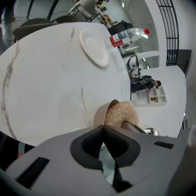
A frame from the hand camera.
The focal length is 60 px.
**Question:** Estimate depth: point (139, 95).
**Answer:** Depth: 2099 millimetres.

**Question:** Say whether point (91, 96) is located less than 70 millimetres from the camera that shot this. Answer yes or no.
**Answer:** No

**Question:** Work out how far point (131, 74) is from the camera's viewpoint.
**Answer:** Point (131, 74) sits about 2162 millimetres away.

